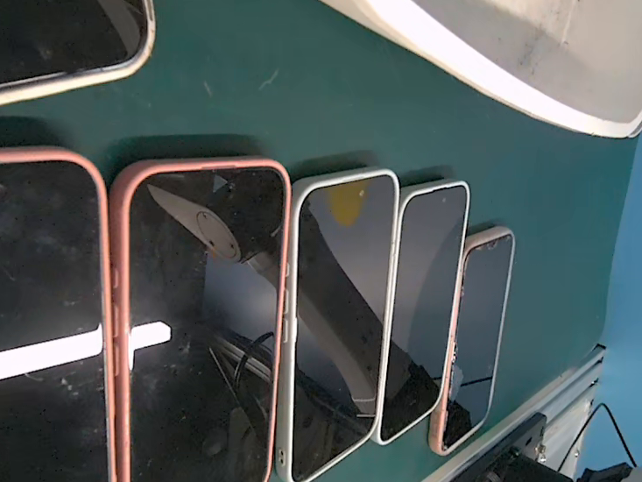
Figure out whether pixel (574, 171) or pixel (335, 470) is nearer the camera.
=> pixel (335, 470)
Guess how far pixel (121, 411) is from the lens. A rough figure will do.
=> approximately 21 centimeters
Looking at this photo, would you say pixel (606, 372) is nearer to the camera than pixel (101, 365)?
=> no
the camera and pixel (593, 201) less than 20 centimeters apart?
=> no
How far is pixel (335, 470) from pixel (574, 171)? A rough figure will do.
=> approximately 34 centimeters
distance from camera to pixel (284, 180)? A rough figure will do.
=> approximately 24 centimeters
